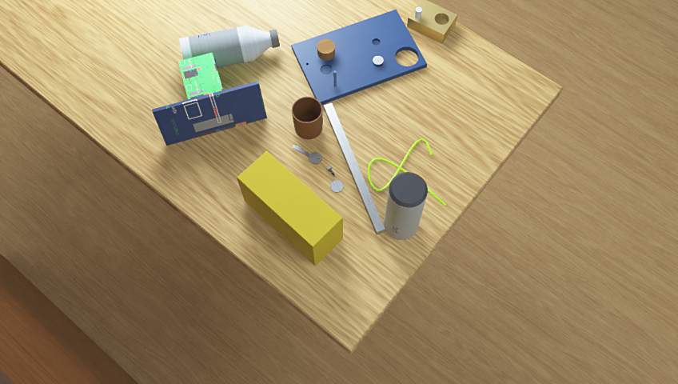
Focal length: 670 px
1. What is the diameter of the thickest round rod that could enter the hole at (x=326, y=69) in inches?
0.8
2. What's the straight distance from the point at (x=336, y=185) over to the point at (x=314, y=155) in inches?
2.5
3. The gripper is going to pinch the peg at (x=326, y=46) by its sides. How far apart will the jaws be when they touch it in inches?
1.2
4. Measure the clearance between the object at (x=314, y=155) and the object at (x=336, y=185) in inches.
1.6
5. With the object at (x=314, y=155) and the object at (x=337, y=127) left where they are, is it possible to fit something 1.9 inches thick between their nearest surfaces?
nope
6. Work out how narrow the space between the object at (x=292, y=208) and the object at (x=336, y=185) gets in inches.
1.8
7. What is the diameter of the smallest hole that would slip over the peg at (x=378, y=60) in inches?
0.7
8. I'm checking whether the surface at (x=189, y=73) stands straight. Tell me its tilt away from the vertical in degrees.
90
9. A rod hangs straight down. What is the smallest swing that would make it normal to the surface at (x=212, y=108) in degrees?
75
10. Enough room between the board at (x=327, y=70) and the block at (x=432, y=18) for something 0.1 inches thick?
yep
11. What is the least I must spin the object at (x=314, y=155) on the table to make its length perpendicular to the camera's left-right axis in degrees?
57
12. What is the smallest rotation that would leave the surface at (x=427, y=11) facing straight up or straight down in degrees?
0
